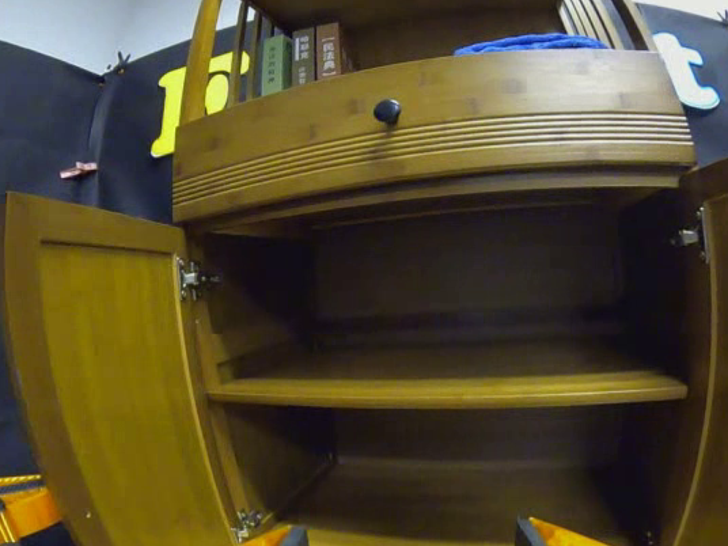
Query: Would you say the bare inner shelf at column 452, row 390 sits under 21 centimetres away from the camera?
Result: No
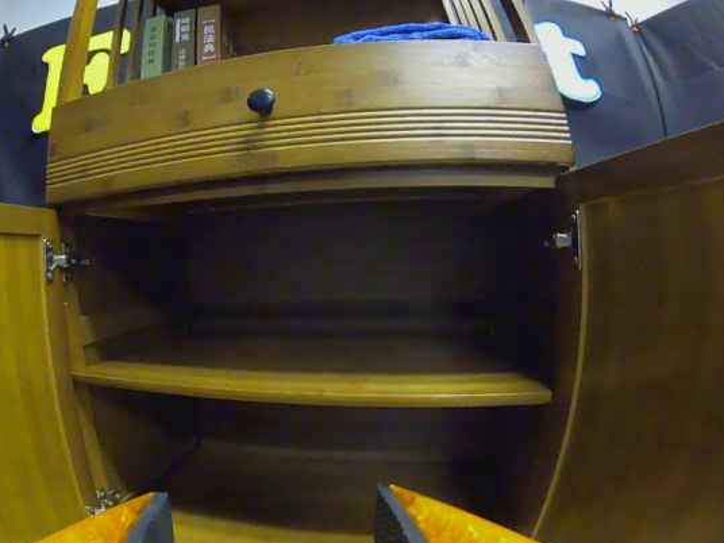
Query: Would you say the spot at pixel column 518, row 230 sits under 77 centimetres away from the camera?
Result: Yes
